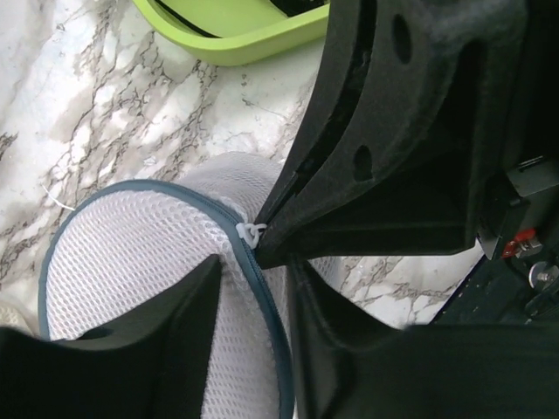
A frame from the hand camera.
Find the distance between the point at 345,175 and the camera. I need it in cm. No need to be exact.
10

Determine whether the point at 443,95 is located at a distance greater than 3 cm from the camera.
Yep

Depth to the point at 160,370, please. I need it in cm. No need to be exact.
6

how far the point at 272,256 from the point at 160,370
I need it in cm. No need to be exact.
8

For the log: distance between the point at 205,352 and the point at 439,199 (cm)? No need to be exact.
8

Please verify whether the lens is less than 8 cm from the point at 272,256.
Nope

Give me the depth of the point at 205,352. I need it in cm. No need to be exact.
11

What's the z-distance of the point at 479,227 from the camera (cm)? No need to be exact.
12

